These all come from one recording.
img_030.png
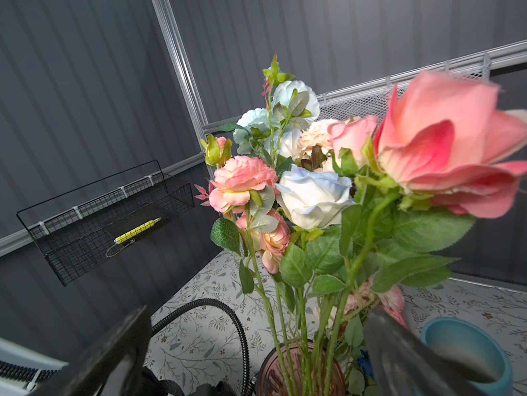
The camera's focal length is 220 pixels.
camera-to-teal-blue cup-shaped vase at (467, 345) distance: 26.7 cm.
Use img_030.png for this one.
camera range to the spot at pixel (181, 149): 88.2 cm.
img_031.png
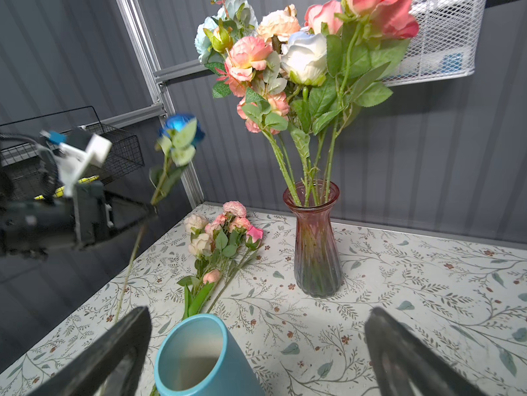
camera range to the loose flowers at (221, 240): 59.6 cm.
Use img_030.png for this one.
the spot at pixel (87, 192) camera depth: 63.9 cm.
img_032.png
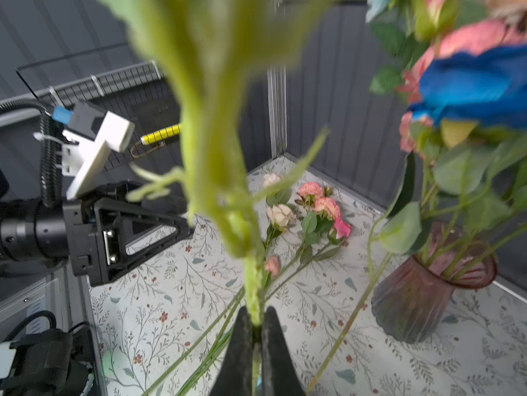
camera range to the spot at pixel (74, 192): 19.1 cm.
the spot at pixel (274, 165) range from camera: 81.8 cm.
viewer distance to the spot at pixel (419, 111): 15.3 cm.
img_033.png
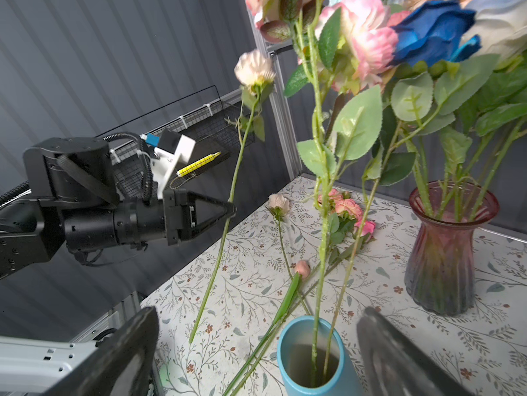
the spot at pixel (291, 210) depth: 78.9 cm.
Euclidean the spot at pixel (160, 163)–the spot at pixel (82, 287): 57.5 cm.
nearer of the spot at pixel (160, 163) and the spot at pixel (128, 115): The spot at pixel (160, 163).
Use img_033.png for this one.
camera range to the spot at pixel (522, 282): 41.4 cm.
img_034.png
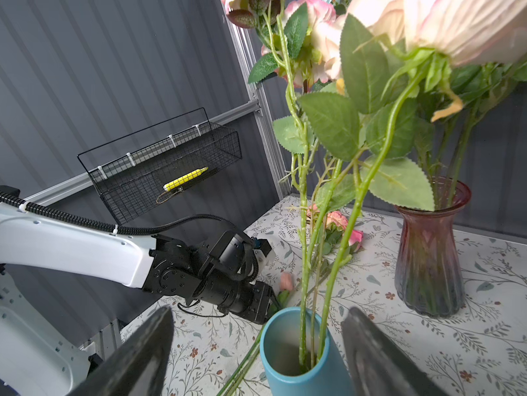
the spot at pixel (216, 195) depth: 82.2 cm.
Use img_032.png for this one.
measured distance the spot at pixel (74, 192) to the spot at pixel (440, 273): 42.6 cm.
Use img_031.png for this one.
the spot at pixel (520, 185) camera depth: 45.1 cm.
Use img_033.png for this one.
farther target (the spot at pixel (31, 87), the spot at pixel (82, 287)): The spot at pixel (82, 287).
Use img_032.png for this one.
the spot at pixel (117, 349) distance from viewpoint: 45.5 cm.
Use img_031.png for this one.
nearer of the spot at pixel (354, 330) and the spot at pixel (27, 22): The spot at pixel (354, 330).
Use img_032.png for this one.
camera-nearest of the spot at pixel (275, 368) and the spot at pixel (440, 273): The spot at pixel (275, 368).
